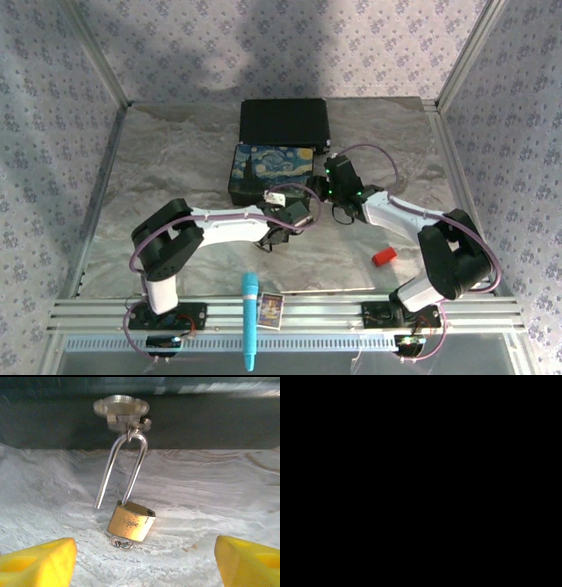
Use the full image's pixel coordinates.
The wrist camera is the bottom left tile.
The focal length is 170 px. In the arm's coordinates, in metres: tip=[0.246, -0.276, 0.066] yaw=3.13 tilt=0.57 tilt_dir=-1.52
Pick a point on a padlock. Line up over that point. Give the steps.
Padlock: pixel (130, 521)
Going straight down, the gripper lands at: (146, 534)
Error right in the image ≈ -0.011 m
Error up in the image ≈ 0.010 m
Image right, in the arm's axes = (cos(yaw), sin(yaw)) = (cos(3.13), sin(3.13)) = (-1.000, 0.012)
Image up, in the arm's axes = (-sin(yaw), cos(yaw)) = (-0.012, -1.000)
Move = error right × image right + error up × image up = -0.011 × (-1.000, 0.012) + 0.010 × (-0.012, -1.000) = (0.011, -0.010) m
New position = tip + move = (0.246, -0.276) + (0.011, -0.010) = (0.257, -0.286) m
Distance to move = √(0.011² + (-0.010)²) = 0.015 m
Lined up to begin with (within 0.02 m)? 0.015 < 0.02, so yes
